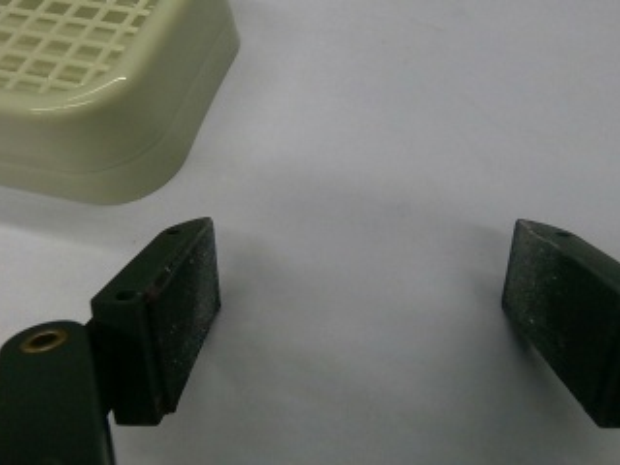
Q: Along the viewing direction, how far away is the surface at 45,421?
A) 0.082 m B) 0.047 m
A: B
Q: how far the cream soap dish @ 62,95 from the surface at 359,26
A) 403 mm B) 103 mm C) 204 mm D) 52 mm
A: B
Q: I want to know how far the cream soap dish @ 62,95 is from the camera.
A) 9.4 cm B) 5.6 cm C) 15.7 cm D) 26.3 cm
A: A
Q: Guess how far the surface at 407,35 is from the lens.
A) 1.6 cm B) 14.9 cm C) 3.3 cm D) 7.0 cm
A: B
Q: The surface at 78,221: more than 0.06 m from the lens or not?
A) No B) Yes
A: B
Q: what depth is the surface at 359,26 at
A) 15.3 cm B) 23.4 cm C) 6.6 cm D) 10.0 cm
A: A
